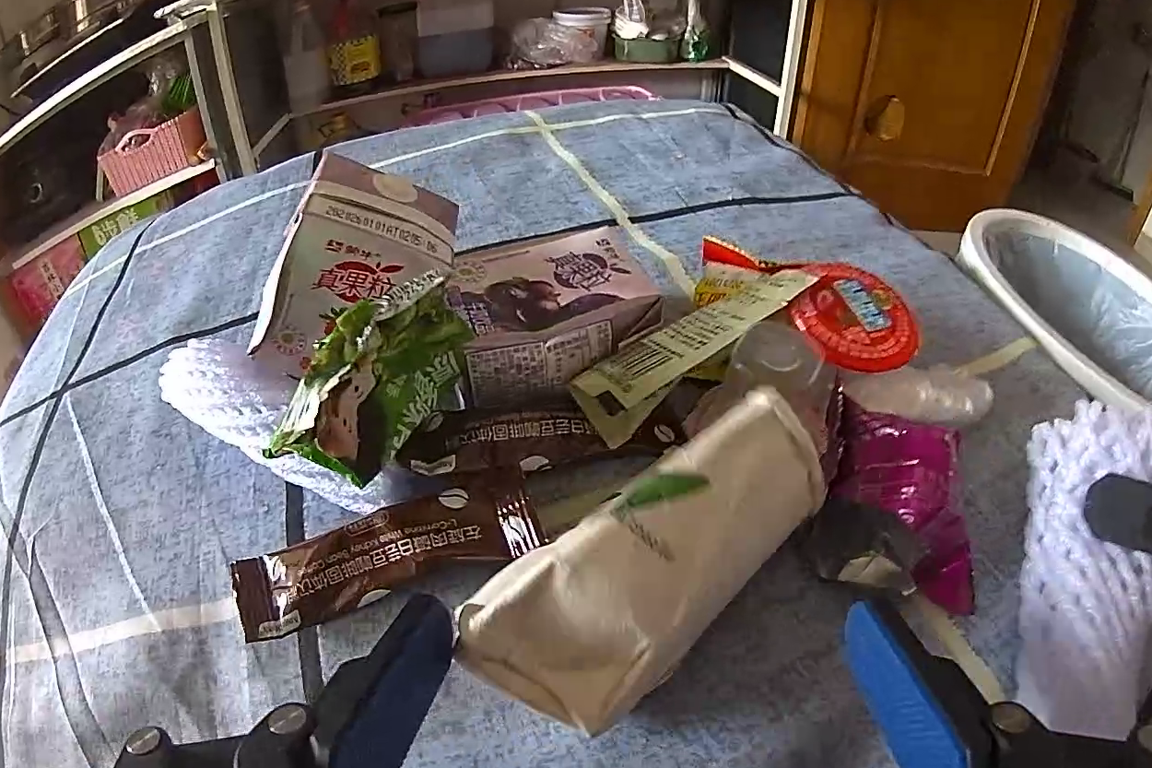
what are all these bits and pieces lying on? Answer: a table with a blue checked cloth
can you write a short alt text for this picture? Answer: a gripper's blue-tipped jaws reach toward a pile of cartons, wrappers and packets.
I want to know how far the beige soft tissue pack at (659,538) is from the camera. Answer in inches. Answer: 4.4 inches, roughly.
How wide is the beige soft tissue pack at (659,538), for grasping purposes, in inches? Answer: roughly 1.3 inches
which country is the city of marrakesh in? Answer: marrakesh is in morocco.
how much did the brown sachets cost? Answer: i can't tell what they cost from the photo.
